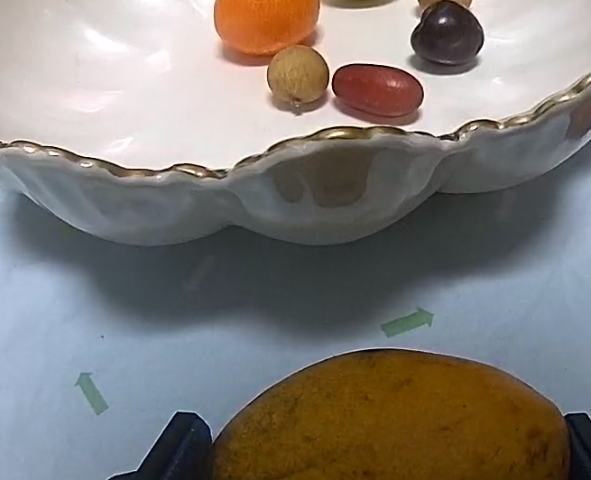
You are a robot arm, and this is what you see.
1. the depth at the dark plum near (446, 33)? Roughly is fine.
About 20 centimeters.
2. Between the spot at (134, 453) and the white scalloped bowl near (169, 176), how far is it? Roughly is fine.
About 7 centimeters.
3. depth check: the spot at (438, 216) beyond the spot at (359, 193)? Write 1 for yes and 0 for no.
1
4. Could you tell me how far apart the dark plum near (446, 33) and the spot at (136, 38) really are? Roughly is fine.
About 15 centimeters.
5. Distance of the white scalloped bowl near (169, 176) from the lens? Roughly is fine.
About 11 centimeters.
